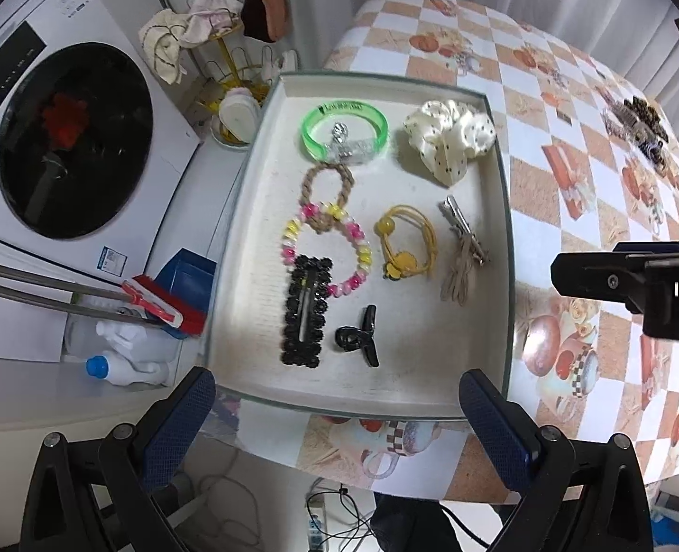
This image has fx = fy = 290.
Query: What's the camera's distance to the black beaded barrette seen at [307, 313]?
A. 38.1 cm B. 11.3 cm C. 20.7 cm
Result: C
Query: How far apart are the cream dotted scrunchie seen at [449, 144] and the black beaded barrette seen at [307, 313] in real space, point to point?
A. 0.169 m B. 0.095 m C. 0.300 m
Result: A
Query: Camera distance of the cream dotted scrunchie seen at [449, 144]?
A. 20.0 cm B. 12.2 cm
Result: A
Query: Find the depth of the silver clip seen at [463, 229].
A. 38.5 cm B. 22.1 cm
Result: B
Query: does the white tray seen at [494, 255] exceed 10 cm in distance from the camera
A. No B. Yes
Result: B
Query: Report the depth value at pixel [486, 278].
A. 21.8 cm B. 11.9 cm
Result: A
